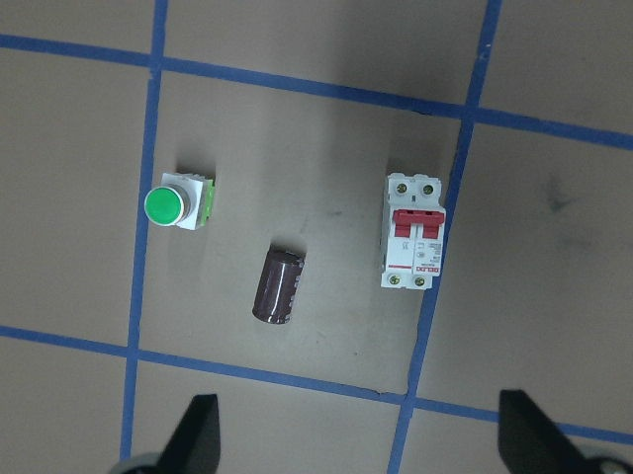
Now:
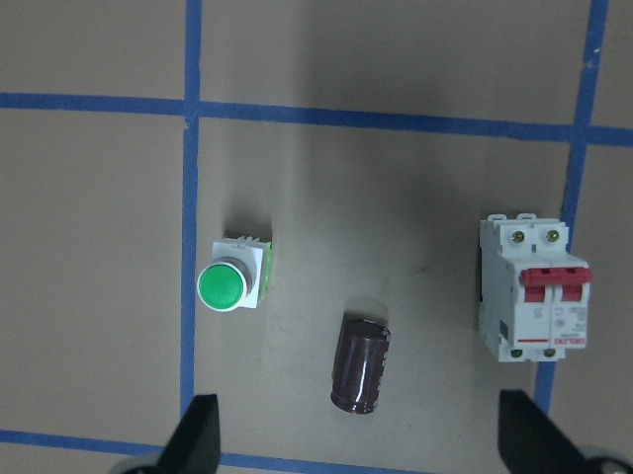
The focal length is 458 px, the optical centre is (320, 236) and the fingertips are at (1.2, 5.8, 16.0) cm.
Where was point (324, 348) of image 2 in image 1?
[253, 272]
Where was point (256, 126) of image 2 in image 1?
[210, 83]
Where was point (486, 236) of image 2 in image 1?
[386, 189]
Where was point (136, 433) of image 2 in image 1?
[92, 331]
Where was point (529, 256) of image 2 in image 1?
[409, 204]
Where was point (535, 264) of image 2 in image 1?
[407, 207]
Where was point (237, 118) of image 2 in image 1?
[194, 74]
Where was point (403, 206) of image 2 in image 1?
[324, 161]
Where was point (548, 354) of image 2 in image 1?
[419, 283]
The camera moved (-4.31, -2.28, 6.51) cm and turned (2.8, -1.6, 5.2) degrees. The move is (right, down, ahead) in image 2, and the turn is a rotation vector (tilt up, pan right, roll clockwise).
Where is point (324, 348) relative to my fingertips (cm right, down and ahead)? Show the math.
Match in image 1: (253, 272)
Lens distortion: small
Corrected for the turn = (253, 272) rotated by (-2.8, 1.6, -5.2) degrees = (270, 300)
Disparity in x = 270 - 324 = -54 px
Pixels from centre = 270 - 320 = -50 px
Depth = (focal length * move right - pixels from centre * move ahead) / disparity = (458 * (-4.31) - (-50) * 6.51) / (-54) = (-1973.98 - (-325.5)) / (-54) = -1648.48 / (-54) = 30.5 cm
Right of the camera = (x - centre x) * depth / focal length = (324 - 320) * 30.5 / 458 = 0.3 cm
Down from the camera = (y - centre y) * depth / focal length = (348 - 236) * 30.5 / 458 = 7.5 cm
From the fingertips = (right, down, depth) - fingertips = (0.3, 7.5, 30.5) - (1.2, 5.8, 16.0) = (-0.9, 1.7, 14.5) cm
Is that point where the fingertips would close? no
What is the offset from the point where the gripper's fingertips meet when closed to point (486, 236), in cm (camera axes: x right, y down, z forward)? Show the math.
Match in image 1: (386, 189)
Lens distortion: small
Corrected for the turn = (386, 189) rotated by (-2.8, 1.6, -5.2) degrees = (395, 205)
Disparity in x = 395 - 486 = -91 px
Pixels from centre = 395 - 320 = 75 px
Depth = (focal length * move right - pixels from centre * move ahead) / disparity = (458 * (-4.31) - 75 * 6.51) / (-91) = (-1973.98 - 488.25) / (-91) = -2462.23 / (-91) = 27.1 cm
Right of the camera = (x - centre x) * depth / focal length = (486 - 320) * 27.1 / 458 = 9.8 cm
Down from the camera = (y - centre y) * depth / focal length = (236 - 236) * 27.1 / 458 = 0.0 cm
From the fingertips = (right, down, depth) - fingertips = (9.8, 0.0, 27.1) - (1.2, 5.8, 16.0) = (8.6, -5.8, 11.1) cm
Is that point where the fingertips would close? no
